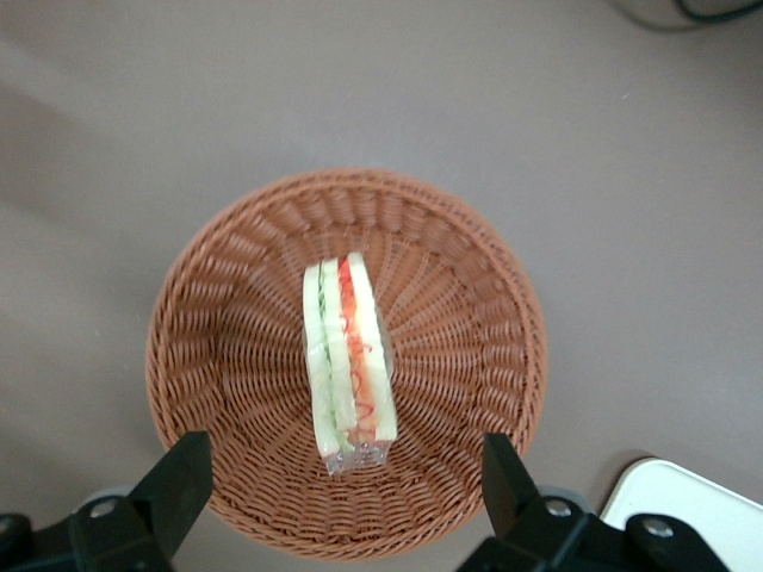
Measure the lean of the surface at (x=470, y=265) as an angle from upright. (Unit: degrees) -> around 26 degrees
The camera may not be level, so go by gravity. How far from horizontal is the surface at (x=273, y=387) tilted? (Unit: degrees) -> around 3 degrees
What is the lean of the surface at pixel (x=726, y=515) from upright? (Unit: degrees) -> around 90 degrees
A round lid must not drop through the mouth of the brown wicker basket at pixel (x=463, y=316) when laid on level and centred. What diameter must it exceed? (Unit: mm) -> around 274 millimeters
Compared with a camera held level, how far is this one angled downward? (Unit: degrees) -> around 86 degrees
